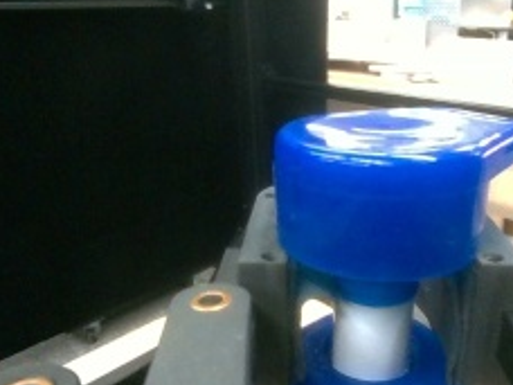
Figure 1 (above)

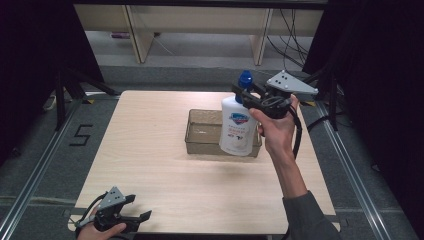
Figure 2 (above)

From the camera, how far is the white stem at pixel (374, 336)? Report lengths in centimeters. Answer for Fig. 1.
7.9
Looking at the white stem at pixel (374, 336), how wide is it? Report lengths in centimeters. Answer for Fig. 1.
1.2
